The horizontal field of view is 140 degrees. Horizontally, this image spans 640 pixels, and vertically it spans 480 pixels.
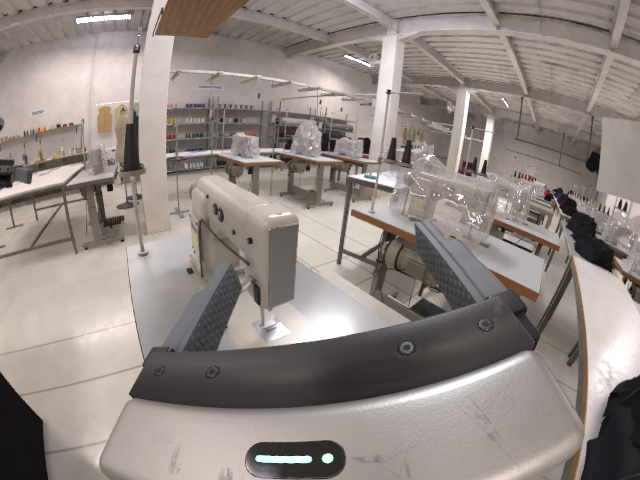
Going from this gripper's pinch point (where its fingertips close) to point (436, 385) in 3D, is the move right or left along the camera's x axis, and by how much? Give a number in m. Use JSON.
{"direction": "right", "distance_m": 0.022}

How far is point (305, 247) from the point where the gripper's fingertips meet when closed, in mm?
2526

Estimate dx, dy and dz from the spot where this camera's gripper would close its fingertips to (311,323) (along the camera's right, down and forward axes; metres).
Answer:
(-0.021, 0.180, 0.423)

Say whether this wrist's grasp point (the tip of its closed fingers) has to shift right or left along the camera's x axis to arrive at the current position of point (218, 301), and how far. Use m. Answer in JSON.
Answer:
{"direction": "left", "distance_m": 0.055}

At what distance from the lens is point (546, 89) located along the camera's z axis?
4312 mm

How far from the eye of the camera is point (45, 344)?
90.9 cm

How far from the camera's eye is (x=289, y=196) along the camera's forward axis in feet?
14.660

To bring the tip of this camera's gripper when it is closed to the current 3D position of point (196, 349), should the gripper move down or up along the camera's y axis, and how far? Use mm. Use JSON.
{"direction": "down", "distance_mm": 37}

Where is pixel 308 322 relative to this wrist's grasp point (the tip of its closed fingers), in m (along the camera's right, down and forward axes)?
(-0.028, 0.178, 0.425)

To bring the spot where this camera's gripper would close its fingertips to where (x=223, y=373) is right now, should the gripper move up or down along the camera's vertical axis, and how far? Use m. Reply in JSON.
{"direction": "down", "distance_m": 0.025}

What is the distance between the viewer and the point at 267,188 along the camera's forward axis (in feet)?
16.016

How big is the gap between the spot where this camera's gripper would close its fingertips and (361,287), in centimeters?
200.1

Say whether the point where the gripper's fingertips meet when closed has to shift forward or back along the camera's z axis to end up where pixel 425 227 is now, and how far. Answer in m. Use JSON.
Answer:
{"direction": "back", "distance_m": 0.020}

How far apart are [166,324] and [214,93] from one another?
22.940 feet

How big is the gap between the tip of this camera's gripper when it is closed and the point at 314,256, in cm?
236.4

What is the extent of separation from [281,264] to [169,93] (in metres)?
6.816

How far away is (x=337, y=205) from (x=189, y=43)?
5606 mm

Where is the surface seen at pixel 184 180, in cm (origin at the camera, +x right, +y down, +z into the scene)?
(-298.4, -131.0, 512.2)

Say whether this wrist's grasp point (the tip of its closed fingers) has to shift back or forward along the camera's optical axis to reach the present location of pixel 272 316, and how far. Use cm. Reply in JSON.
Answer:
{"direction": "forward", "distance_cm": 42.9}

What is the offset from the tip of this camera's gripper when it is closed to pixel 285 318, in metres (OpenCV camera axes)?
(-0.082, 0.171, 0.429)
